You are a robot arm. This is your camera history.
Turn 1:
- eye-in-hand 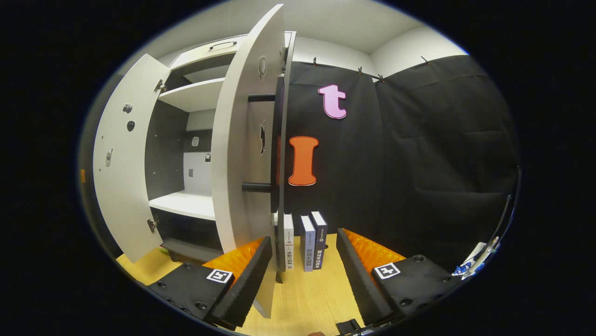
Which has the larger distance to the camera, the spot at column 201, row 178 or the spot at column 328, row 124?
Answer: The farther one is the spot at column 328, row 124.
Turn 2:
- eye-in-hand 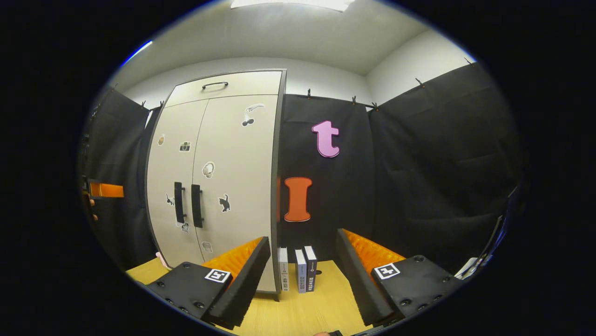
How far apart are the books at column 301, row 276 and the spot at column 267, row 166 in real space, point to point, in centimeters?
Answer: 56.8 cm or so.
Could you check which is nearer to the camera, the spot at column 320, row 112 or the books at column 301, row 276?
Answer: The books at column 301, row 276 sits closer.
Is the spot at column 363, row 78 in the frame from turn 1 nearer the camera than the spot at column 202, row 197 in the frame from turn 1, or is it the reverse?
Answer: The spot at column 202, row 197 in the frame from turn 1 is closer to the camera.
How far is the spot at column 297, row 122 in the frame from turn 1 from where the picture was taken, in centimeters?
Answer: About 81.3 cm.
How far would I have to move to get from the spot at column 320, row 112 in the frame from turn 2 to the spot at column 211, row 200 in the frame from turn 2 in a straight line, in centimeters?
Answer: About 95.9 cm, straight-line.
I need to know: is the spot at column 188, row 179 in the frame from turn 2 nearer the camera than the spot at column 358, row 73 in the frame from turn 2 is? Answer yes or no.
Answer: yes
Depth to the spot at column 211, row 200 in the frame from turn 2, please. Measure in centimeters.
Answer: 38.3 cm.
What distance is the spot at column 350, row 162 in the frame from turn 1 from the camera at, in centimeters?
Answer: Close to 85.8 cm.
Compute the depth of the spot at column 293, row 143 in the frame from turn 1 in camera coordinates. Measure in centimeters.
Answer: It's about 81.6 cm away.
